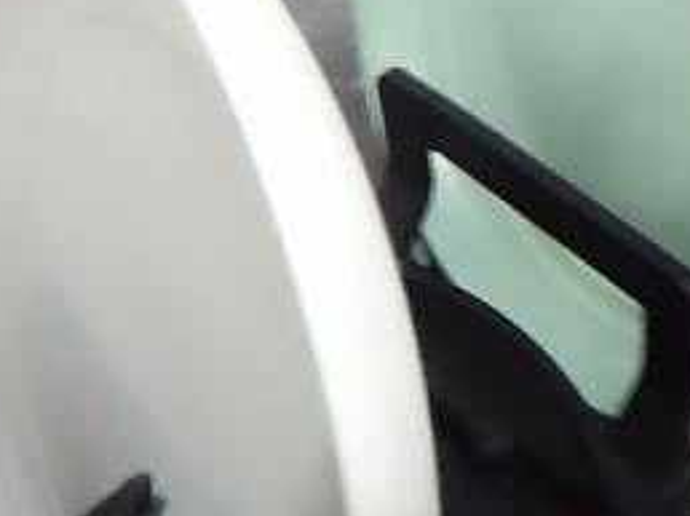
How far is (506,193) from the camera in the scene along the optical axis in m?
0.275

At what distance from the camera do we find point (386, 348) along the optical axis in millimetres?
141

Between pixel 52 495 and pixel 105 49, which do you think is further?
pixel 52 495

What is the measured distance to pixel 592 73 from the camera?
12.15 inches

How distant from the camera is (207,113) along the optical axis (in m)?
0.198

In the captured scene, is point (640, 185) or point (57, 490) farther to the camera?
point (640, 185)

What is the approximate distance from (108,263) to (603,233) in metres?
0.101

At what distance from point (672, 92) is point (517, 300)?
6.6 centimetres

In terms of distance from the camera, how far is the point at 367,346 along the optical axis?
0.138m

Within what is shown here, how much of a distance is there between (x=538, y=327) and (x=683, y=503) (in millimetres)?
57

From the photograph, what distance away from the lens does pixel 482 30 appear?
1.089 ft

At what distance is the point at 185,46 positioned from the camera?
199 mm

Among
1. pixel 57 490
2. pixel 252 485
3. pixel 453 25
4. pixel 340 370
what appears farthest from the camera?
pixel 453 25

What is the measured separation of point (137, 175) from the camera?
0.736 ft

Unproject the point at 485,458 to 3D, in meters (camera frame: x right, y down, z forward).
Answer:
(0.034, 0.048, 0.290)

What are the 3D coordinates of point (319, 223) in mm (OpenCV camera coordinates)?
(-3, -4, 138)
